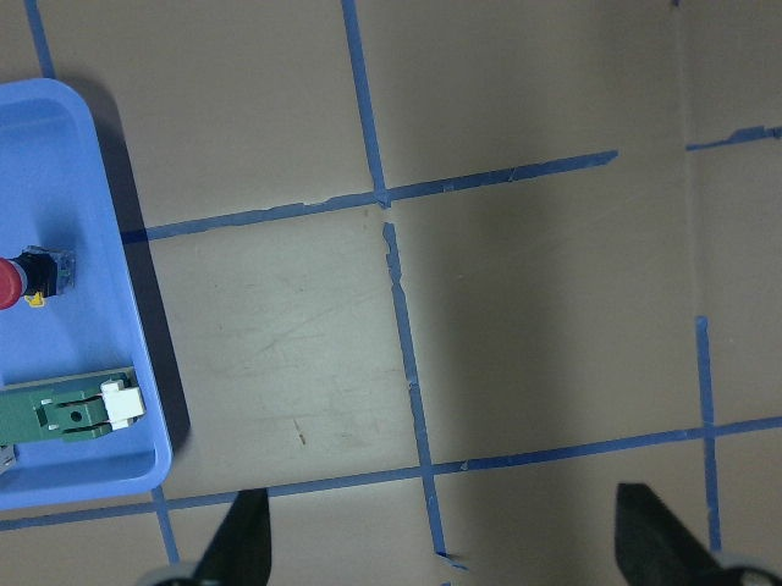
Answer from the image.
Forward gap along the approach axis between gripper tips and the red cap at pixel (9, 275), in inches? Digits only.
9.3
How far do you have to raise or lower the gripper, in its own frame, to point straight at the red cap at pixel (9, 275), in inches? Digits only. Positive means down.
-1.8
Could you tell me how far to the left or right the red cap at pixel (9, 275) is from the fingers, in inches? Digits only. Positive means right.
-11.1
